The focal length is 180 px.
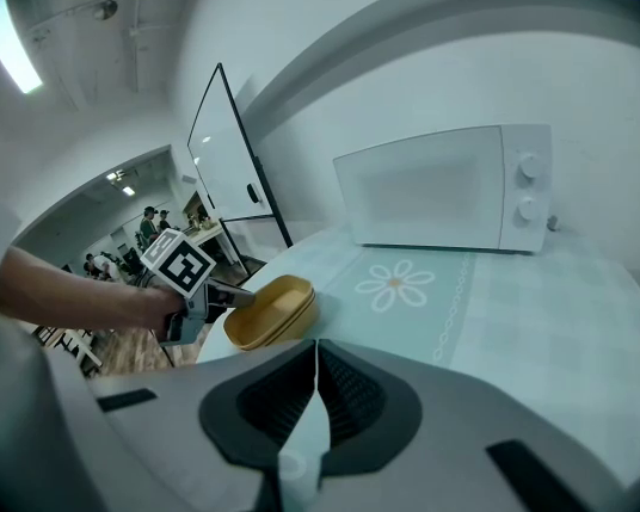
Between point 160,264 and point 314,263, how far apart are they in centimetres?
39.4

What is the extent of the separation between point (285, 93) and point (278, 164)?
0.461 m

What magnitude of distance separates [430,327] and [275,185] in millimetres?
1359

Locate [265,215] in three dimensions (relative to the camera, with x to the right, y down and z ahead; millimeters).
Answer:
(-324, -242, 1035)

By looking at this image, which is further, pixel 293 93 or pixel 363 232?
pixel 293 93

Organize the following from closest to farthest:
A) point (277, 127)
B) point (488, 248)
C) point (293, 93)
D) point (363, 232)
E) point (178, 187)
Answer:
point (488, 248) < point (363, 232) < point (293, 93) < point (277, 127) < point (178, 187)

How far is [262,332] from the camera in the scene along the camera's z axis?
0.330m

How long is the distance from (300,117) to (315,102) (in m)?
0.138

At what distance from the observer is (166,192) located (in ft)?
11.546

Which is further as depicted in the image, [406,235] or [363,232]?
[363,232]

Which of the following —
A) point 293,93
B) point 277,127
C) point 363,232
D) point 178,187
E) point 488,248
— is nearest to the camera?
point 488,248

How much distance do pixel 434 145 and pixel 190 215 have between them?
4.314 m

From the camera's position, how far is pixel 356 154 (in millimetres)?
365

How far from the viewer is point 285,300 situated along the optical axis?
38.5cm

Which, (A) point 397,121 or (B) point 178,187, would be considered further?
(B) point 178,187

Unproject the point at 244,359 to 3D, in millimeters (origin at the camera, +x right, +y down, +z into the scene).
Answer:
(-37, 51, 78)

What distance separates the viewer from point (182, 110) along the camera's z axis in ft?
4.991

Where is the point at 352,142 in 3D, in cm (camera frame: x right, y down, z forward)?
(15.2, -52.8, 74.8)

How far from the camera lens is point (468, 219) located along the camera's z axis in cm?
29.6

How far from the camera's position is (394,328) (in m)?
0.259

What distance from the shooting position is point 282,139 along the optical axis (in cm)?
100.9

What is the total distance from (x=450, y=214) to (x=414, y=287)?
6.63 inches

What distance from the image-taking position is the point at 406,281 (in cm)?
33.8
